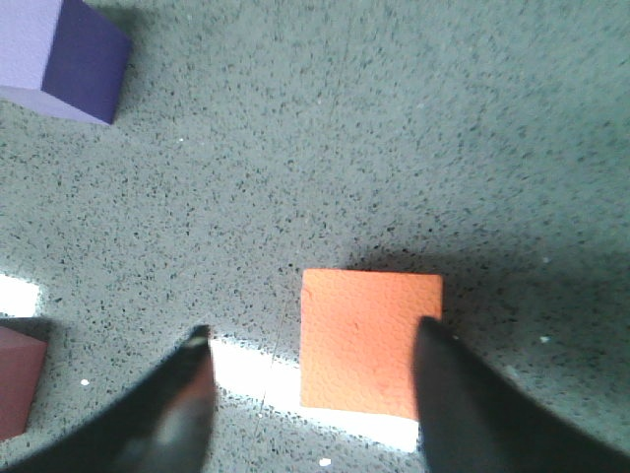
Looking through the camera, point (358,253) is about 10.7 in away.
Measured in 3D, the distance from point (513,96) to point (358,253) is 4.6 in.
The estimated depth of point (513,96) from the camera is 10.3 in.
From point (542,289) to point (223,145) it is 7.8 in.
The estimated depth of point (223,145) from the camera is 11.9 in.
